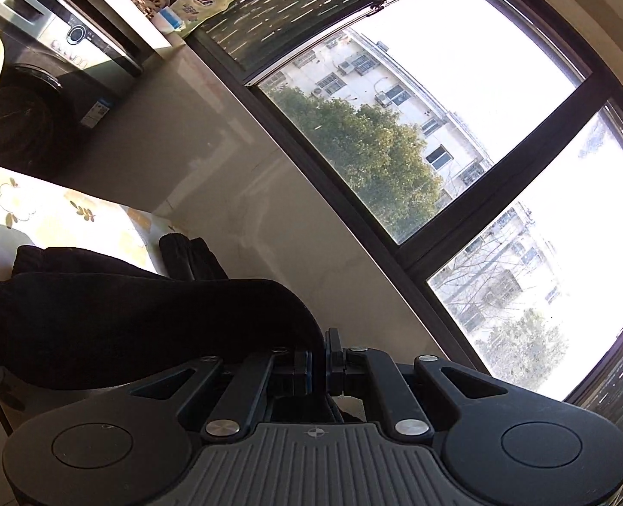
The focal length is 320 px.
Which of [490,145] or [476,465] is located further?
[490,145]

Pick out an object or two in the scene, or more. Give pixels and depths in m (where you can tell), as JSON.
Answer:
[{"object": "yellow pouch", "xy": [204, 0], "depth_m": 0.833}, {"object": "black pants", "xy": [130, 322]}, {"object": "washing machine", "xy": [44, 73]}]

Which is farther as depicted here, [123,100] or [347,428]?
[123,100]

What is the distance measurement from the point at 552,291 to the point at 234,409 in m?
0.98

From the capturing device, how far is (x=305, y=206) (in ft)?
2.23

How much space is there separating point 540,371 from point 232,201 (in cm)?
97.3

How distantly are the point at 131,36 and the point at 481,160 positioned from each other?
1.04m

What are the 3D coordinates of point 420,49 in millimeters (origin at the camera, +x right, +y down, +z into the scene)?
(340, -646, 819)

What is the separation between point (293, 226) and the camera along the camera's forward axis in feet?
2.25

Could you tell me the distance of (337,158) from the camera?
842 mm

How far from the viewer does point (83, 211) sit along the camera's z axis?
13.48 inches

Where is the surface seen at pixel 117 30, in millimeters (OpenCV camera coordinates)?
(-508, -574, 558)

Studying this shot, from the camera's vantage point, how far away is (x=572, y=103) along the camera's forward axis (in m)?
0.68

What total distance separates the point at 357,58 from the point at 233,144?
49.0 cm

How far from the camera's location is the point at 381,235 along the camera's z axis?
777 millimetres

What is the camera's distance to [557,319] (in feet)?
2.37

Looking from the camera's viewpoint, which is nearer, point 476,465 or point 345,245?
point 476,465

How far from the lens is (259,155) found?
0.70m
